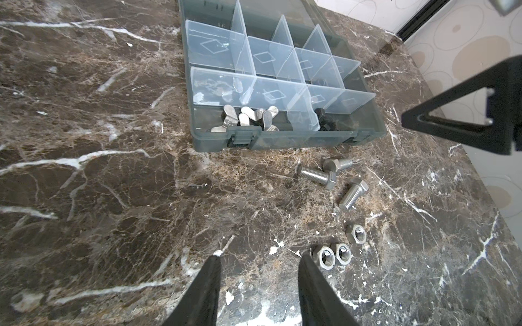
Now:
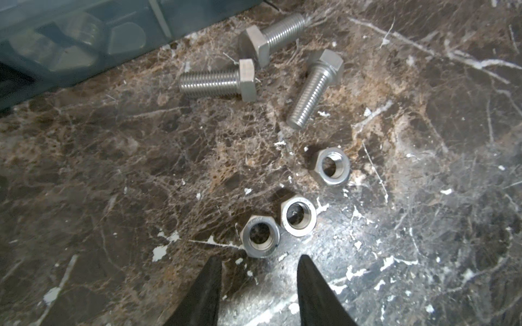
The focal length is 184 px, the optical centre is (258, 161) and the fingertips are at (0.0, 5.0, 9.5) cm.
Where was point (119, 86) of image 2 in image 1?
[269, 157]
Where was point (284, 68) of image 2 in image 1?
[338, 178]
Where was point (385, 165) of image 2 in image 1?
[378, 244]
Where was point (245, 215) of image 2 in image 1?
[314, 245]
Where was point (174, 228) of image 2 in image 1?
[282, 239]
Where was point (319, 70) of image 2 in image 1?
[357, 187]
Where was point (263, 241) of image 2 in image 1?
[326, 262]
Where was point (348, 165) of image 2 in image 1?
[365, 237]
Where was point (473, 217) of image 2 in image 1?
[416, 289]
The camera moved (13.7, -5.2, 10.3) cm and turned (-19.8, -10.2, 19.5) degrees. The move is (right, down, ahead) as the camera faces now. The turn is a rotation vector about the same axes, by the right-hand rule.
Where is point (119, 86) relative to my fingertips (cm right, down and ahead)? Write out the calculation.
Same point in image 1: (269, 157)
Lens distortion: small
Without the rotation = (269, 157) rotated by (19.8, 10.2, -19.5) degrees = (291, 80)
Parallax in x = 291 - 119 = 172 px
Pixels from centre = 291 - 258 = 33 px
Depth = (focal length * move right - pixels from centre * move ahead) / parallax = (184 * 13.7 - 33 * 10.3) / 172 = (2520.8 - 339.9) / 172 = 2180.9 / 172 = 12.7 cm
Right of the camera ~ -9.7 cm
Down from the camera ~ -4.9 cm
From the fingertips = (right, down, depth) - fingertips = (-9.7, -4.9, 12.7) - (0.0, 5.0, 9.5) = (-9.7, -9.9, 3.2) cm
Between the fingers? no
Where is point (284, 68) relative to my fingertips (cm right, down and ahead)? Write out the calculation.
Same point in image 1: (338, 178)
Lens distortion: small
Without the rotation = (338, 178) rotated by (19.8, 10.2, -19.5) degrees = (376, 73)
Parallax in x = 376 - 284 = 92 px
Pixels from centre = 376 - 258 = 118 px
Depth = (focal length * move right - pixels from centre * move ahead) / parallax = (184 * 13.7 - 118 * 10.3) / 92 = (2520.8 - 1215.4) / 92 = 1305.4 / 92 = 14.2 cm
Right of the camera ~ 2.0 cm
Down from the camera ~ -6.8 cm
From the fingertips = (right, down, depth) - fingertips = (2.0, -6.8, 14.2) - (0.0, 5.0, 9.5) = (2.0, -11.8, 4.7) cm
Between the fingers? no
